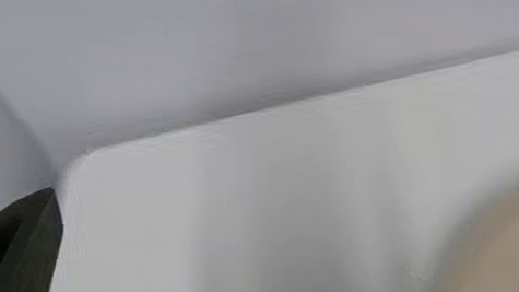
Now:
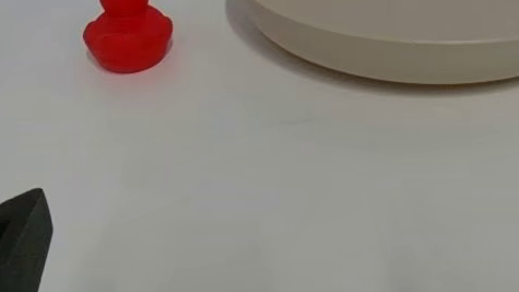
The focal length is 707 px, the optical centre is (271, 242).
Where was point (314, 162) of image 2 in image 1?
out of view
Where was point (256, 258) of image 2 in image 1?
out of view
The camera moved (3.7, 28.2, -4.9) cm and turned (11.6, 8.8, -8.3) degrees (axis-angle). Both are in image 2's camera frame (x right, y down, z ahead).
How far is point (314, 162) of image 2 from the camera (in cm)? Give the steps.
In image 1: out of view, so can't triangulate
Depth ≈ 29.8 cm
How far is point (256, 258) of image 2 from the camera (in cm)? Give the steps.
In image 1: out of view, so can't triangulate
Depth ≈ 25.7 cm
